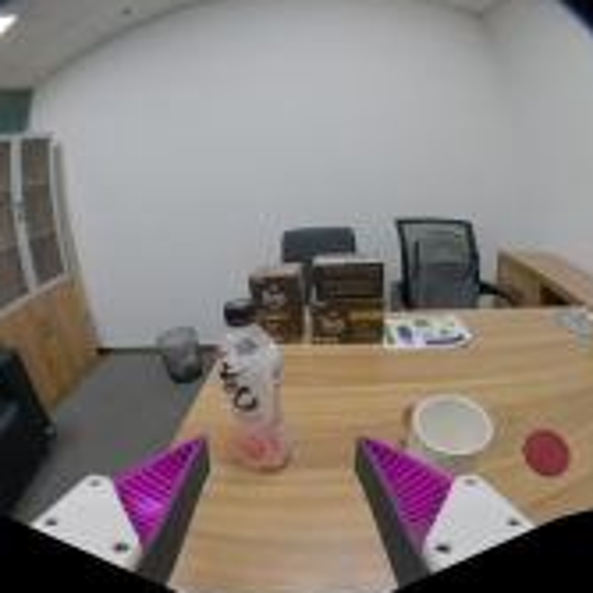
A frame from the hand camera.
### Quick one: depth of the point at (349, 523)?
Approximately 0.25 m.

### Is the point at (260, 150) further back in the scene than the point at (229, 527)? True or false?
true

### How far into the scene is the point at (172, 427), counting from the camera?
Depth: 1.42 m.

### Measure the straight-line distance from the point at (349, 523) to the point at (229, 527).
Best guess: 0.13 m.

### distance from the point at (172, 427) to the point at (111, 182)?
Close to 1.61 m.

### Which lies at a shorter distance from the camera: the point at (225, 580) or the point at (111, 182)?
The nearer one is the point at (225, 580).

